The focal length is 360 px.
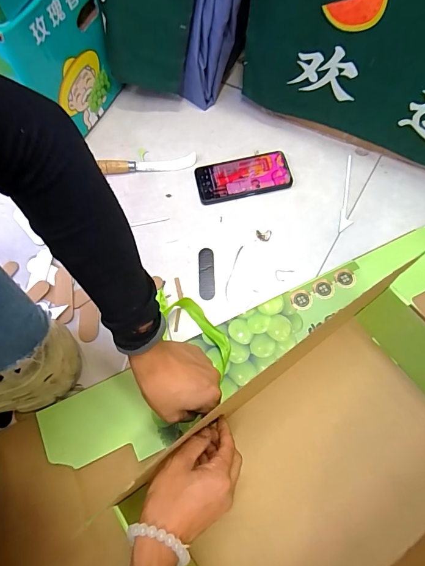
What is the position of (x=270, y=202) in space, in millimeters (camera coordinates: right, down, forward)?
(99, -139, 621)

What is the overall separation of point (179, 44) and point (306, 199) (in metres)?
0.34

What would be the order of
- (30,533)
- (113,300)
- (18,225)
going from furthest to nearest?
(18,225) > (30,533) > (113,300)

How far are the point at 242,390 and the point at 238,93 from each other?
22.28 inches

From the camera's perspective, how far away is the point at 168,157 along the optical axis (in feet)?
2.17

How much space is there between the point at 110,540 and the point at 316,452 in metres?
0.29

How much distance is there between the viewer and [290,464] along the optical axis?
1.559 feet

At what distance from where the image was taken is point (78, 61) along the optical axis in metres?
0.60

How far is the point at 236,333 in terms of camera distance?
0.54m

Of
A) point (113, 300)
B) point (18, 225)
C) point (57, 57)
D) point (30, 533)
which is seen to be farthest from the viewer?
point (18, 225)

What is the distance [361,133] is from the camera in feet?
2.04

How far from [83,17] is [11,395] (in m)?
0.58

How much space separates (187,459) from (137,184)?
477mm

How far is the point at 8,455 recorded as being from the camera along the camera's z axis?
497 millimetres

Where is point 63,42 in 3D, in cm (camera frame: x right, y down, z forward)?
(-23.2, -37.7, 55.3)

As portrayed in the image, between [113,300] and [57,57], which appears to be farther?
[57,57]

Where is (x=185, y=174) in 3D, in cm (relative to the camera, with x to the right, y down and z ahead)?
(-4.8, -19.8, 65.3)

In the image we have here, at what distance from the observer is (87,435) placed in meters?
0.49

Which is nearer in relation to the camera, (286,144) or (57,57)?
(57,57)

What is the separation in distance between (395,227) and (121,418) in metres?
0.52

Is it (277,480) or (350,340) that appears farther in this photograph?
(350,340)

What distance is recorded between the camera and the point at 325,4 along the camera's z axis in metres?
0.48

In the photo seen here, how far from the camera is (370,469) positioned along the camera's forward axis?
0.46 metres
